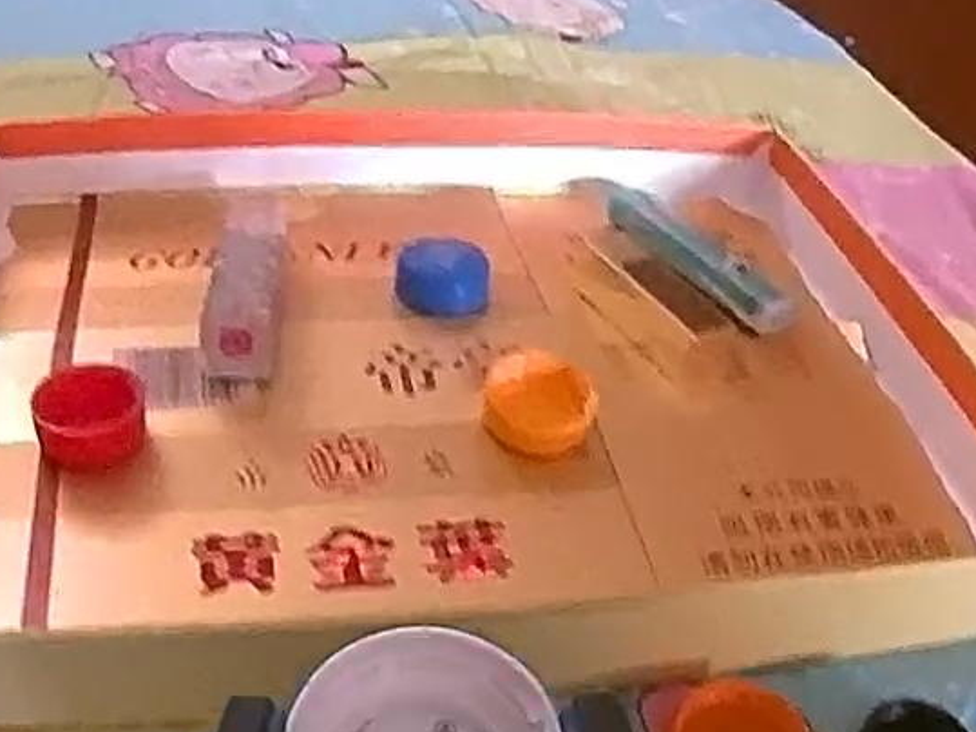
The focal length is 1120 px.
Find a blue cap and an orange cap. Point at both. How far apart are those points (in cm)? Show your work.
Blue cap: pixel (444, 276), depth ≈ 33.7 cm
Orange cap: pixel (542, 403), depth ≈ 29.8 cm
Difference in the image plane ≈ 4.8 cm
Depth difference = 33.7 - 29.8 = 3.9 cm
Distance = sqrt(difference in the image plane^2 + depth difference^2) = sqrt(4.8^2 + 3.9^2) = 6.2 cm
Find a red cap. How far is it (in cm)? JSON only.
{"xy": [91, 417], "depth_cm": 28.2}
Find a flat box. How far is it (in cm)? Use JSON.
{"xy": [258, 624], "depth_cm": 20.7}
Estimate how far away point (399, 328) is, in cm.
33.3
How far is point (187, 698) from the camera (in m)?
0.219
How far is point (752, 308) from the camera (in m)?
0.348
